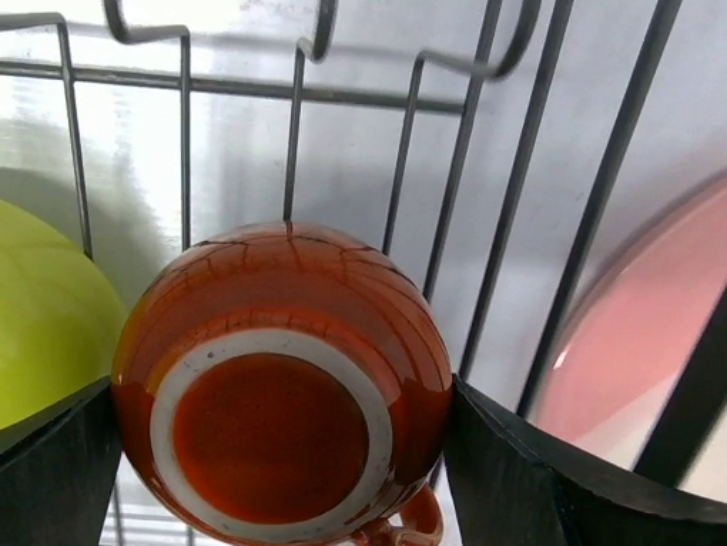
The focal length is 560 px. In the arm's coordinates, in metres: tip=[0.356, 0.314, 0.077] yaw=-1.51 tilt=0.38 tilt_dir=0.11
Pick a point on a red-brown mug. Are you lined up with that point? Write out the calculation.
Red-brown mug: pixel (282, 375)
Spot straight below the gripper: (282, 393)
Gap right in the image ~ 0.003 m
Gap up in the image ~ 0.025 m
Image right, in the arm's axes = (cos(yaw), sin(yaw)) = (cos(-1.51), sin(-1.51)) = (0.061, -0.998)
Image up, in the arm's axes = (-sin(yaw), cos(yaw)) = (0.998, 0.061)
Move = gap right * image right + gap up * image up = 0.003 * (0.061, -0.998) + 0.025 * (0.998, 0.061) = (0.025, -0.001) m
Target = tip + move = (0.356, 0.314) + (0.025, -0.001) = (0.381, 0.313) m
Length of the move = sqrt(0.025**2 + (-0.001)**2) = 0.025 m
Lined up (within 0.02 m)? 0.025 >= 0.02, so no
